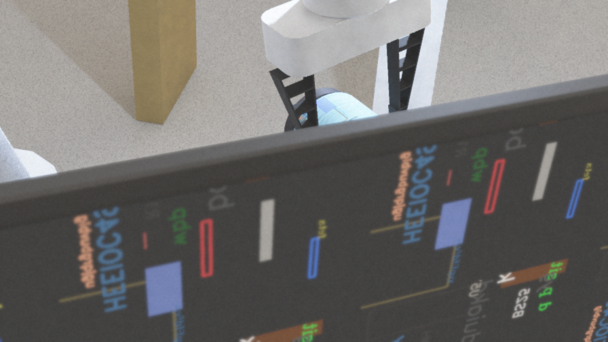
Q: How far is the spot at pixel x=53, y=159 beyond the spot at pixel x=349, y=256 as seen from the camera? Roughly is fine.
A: ~1.9 metres
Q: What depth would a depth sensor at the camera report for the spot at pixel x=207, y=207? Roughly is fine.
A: ~0.3 metres
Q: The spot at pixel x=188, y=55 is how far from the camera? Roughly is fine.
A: ~2.4 metres
